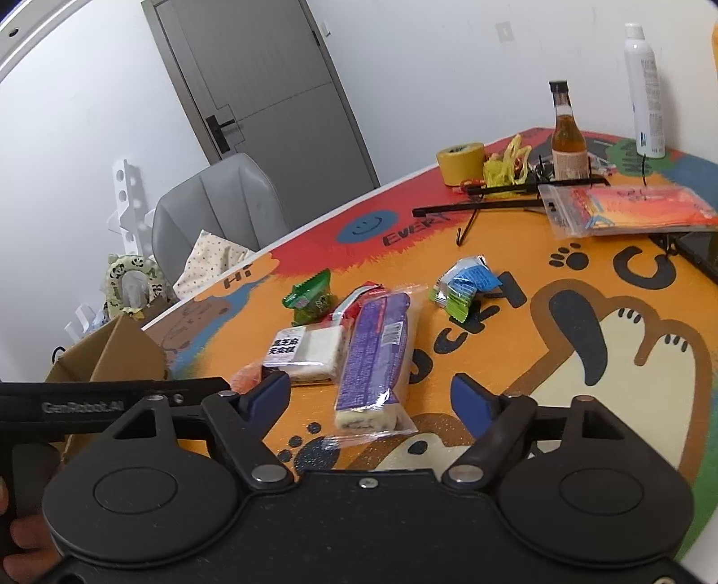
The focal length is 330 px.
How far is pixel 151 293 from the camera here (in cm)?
148.5

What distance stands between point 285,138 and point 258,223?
1.009m

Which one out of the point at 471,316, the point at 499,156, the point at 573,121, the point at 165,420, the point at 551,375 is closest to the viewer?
the point at 165,420

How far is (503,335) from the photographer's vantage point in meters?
0.237

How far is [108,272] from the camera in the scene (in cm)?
131.3

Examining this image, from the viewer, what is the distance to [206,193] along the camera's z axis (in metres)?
0.995

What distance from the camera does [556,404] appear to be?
177mm

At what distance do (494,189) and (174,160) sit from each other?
179.4 centimetres

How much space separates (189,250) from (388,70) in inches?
42.22

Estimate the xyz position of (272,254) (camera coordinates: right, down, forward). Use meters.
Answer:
(-0.156, -0.068, 0.531)

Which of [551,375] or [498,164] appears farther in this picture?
[498,164]

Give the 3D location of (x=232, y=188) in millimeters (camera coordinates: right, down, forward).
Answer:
(-437, -349, 982)

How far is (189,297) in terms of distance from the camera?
0.530 m

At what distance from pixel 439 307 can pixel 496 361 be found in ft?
0.266

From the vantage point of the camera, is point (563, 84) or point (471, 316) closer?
point (471, 316)

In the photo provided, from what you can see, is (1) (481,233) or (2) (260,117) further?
(2) (260,117)

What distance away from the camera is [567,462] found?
0.175 ft

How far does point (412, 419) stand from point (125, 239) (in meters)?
1.918

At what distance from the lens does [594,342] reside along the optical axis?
0.646 ft

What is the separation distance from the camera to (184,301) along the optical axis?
0.526 meters

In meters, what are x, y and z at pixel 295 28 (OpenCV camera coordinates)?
(-0.418, -1.549, 1.446)

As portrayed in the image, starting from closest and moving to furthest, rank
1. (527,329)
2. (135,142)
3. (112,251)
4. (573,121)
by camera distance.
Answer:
(527,329), (573,121), (135,142), (112,251)

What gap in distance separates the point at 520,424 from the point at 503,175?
409 millimetres
